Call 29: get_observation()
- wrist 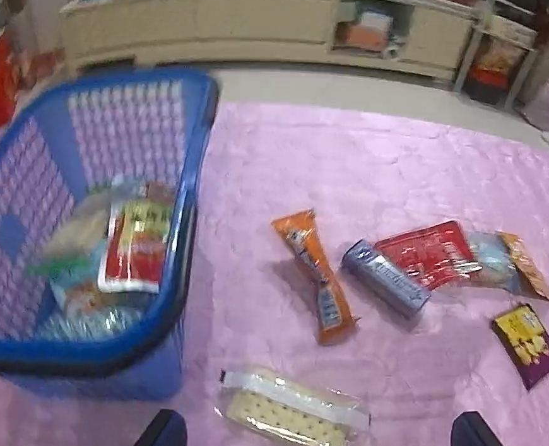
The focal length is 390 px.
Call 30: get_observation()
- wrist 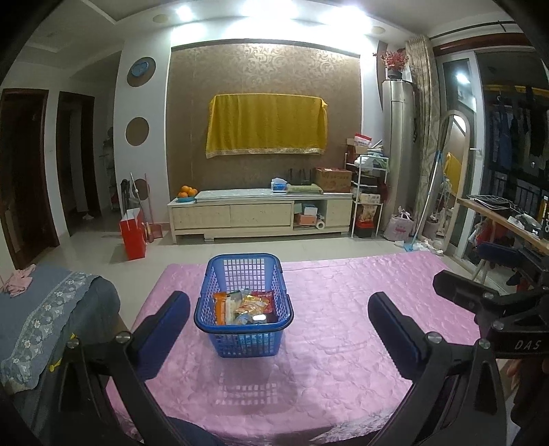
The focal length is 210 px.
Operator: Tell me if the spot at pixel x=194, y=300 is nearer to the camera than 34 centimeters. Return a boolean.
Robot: false
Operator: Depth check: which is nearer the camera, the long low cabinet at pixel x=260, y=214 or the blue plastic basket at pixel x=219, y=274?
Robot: the blue plastic basket
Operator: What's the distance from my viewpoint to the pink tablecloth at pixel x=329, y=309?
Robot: 52.5 centimeters
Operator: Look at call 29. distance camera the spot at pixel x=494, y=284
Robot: 31.6 centimeters
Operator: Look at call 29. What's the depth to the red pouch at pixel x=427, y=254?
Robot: 32.3 centimeters
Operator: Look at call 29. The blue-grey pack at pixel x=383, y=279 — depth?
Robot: 29.9 centimeters
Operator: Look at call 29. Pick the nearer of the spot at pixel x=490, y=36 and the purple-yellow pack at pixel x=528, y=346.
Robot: the purple-yellow pack at pixel x=528, y=346
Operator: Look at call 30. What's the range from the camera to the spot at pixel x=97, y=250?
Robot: 154.5 centimeters
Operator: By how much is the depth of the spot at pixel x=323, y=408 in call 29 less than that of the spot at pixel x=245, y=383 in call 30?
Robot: 8.8 centimeters
